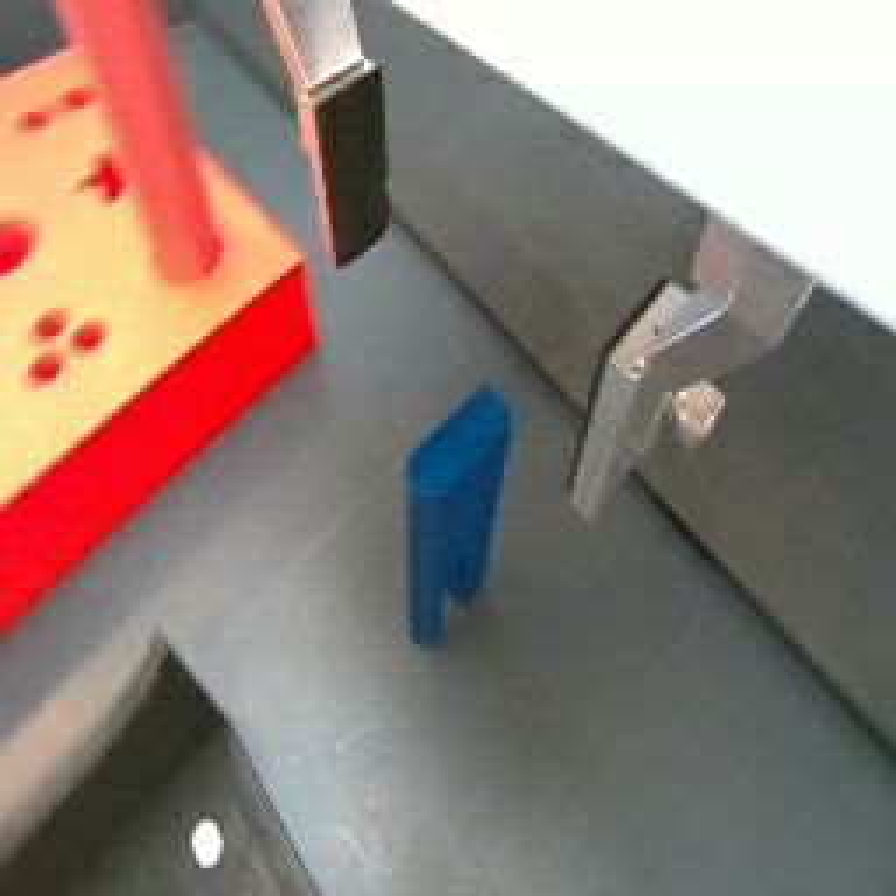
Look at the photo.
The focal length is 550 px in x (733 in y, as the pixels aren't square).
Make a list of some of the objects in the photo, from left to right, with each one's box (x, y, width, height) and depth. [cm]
- red block with holes: [0, 52, 312, 578], 24.2 cm
- red rod: [56, 0, 164, 280], 20.1 cm
- blue plastic block: [406, 385, 108, 259], 16.8 cm

